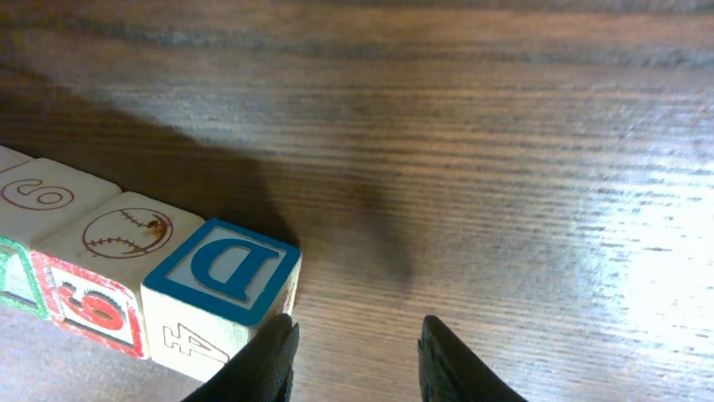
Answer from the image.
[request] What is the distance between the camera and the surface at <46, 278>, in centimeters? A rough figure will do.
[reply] 9 cm
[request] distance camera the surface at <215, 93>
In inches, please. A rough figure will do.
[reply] 4 in
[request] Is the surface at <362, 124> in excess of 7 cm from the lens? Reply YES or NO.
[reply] YES
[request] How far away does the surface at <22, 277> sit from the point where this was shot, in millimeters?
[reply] 95 mm
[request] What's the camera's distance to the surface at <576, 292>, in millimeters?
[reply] 91 mm
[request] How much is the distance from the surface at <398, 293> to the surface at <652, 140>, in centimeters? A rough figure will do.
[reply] 7 cm
